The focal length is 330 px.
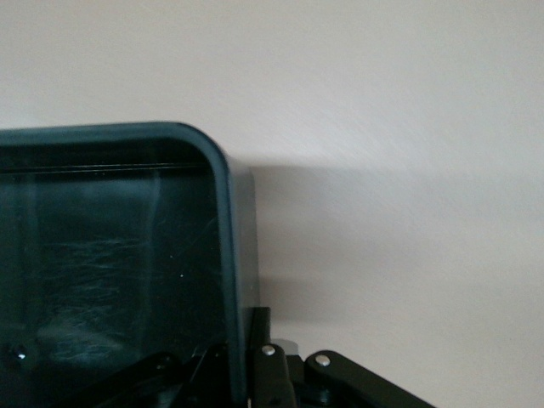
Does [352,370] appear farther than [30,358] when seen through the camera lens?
No

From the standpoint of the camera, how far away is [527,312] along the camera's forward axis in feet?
0.72

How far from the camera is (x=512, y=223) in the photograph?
0.696 ft

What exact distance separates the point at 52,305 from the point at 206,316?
0.332ft

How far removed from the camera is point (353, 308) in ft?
0.72

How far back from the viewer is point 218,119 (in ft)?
0.68

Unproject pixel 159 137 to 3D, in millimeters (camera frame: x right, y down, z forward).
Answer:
(-35, -21, 99)

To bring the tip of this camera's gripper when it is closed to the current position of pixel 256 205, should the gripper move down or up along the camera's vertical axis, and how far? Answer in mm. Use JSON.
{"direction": "up", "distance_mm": 60}

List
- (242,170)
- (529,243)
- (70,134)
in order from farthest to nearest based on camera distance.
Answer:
(529,243)
(242,170)
(70,134)

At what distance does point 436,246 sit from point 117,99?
0.739ft

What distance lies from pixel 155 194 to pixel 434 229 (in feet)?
0.59

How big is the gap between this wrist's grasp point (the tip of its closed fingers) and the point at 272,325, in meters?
0.06

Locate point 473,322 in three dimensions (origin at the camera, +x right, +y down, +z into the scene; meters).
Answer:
(0.135, 0.079, 0.220)

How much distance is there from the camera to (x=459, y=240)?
214 millimetres

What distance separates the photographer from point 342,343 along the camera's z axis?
0.731 ft

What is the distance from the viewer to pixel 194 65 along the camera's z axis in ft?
0.66

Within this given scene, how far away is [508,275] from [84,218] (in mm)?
278

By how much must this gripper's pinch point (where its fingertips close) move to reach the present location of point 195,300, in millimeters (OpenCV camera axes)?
(-39, 0, 44)

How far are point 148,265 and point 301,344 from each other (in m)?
0.11

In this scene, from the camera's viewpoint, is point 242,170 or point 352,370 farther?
point 242,170

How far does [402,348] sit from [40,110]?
0.28m

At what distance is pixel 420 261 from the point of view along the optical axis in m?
0.22

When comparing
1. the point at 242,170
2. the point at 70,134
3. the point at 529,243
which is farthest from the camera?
the point at 529,243

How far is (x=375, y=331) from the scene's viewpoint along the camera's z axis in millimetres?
222

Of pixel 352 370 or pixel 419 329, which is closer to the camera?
pixel 352 370

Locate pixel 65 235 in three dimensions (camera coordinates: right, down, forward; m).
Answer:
(-0.132, 0.019, 0.206)

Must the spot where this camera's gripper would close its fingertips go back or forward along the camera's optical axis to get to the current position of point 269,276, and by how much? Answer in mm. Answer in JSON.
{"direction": "forward", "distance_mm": 54}
